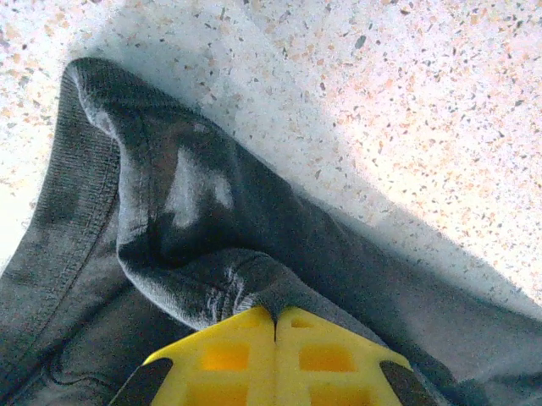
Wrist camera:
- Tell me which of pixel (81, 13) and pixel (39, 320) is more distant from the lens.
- pixel (39, 320)
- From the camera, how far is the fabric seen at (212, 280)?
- roughly 0.115 m
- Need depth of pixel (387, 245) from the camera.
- roughly 0.180 m
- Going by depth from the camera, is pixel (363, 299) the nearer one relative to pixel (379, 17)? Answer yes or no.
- no
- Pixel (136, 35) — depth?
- roughly 0.111 m
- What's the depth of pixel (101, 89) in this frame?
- roughly 0.106 m
